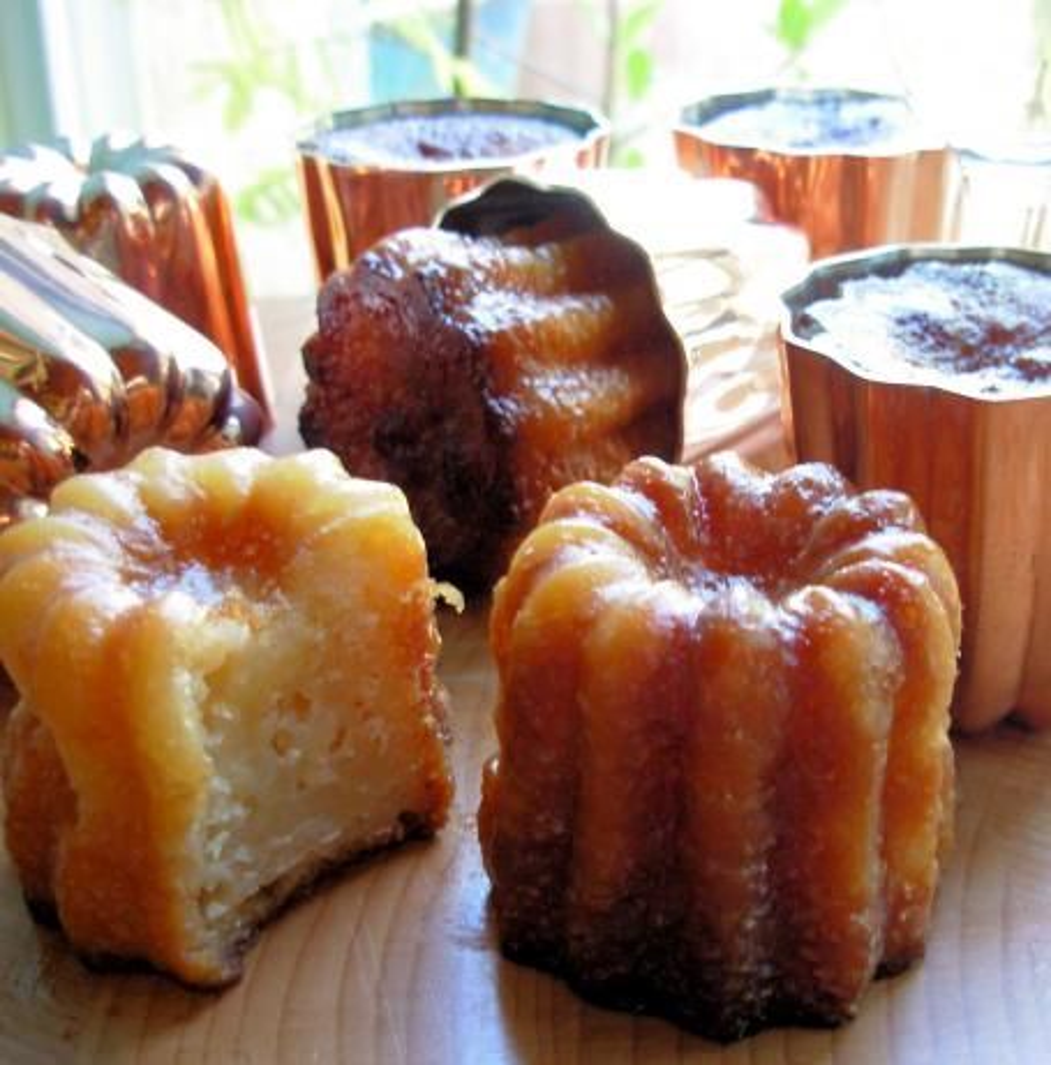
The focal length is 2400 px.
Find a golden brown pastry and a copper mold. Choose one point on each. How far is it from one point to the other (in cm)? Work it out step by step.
Golden brown pastry: at (724, 742), depth ≈ 26.6 cm
Copper mold: at (419, 183), depth ≈ 39.5 cm
Difference in the image plane ≈ 9.0 cm
Depth difference = 39.5 − 26.6 = 12.9 cm
Straight-line distance = √(difference in the image plane² + depth difference²) = √(9.0² + 12.9²) = 15.7 cm
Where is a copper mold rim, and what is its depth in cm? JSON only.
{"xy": [460, 107], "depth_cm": 43.9}
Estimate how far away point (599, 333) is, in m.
0.343
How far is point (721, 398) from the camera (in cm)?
36.5
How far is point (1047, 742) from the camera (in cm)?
31.9
